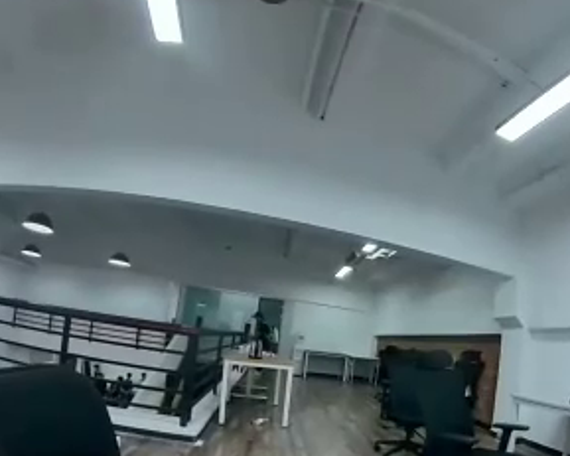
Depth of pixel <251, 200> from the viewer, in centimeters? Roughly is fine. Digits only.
322
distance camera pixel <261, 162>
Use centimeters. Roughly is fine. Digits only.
337
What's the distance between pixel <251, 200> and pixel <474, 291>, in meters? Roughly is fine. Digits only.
3.65
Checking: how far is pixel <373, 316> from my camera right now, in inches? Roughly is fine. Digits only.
217
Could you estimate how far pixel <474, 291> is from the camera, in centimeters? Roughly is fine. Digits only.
409
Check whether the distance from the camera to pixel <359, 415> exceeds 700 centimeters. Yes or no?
No
